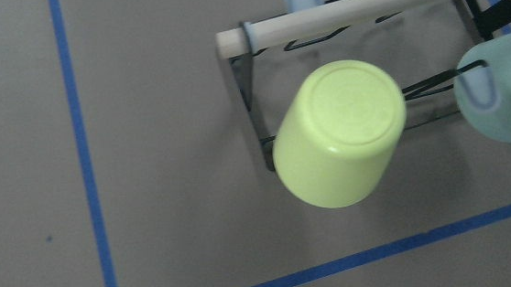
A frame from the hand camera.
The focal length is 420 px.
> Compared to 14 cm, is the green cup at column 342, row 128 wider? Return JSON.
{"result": false}
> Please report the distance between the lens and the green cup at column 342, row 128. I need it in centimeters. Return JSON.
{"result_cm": 22}
